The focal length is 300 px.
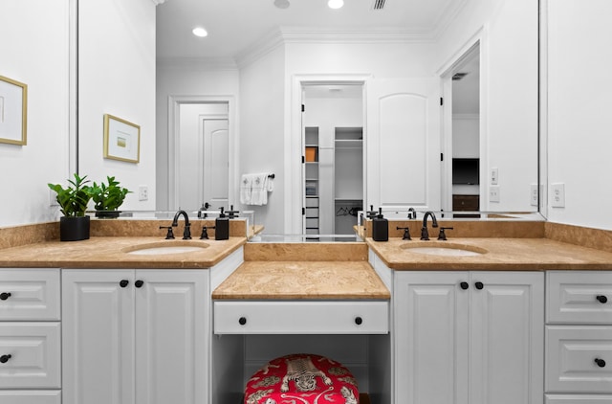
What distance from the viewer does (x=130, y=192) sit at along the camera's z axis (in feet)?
5.77

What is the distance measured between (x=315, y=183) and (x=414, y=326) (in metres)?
0.95

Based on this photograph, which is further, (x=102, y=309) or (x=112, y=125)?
(x=112, y=125)

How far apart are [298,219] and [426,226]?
2.31 feet

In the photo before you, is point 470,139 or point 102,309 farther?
point 470,139

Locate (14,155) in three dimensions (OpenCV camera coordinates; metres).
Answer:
(-1.38, -0.22, 1.41)

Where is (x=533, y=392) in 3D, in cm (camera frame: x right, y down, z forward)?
(82, 68, 107)

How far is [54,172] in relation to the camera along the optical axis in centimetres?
163

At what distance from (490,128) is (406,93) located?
0.50 meters

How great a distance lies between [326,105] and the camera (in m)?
1.74

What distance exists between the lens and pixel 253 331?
113cm

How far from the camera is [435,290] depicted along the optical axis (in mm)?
1088

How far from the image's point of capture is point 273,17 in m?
1.77

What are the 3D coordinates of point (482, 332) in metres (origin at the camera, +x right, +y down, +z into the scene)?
(0.64, 0.47, 1.07)

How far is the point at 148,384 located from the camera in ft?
3.57

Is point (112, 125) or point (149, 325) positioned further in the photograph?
point (112, 125)

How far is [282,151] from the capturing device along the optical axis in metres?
1.71

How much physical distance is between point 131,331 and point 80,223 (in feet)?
2.71

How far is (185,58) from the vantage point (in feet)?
5.54

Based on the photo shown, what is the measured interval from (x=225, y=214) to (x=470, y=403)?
4.47ft

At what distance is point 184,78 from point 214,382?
5.01 ft
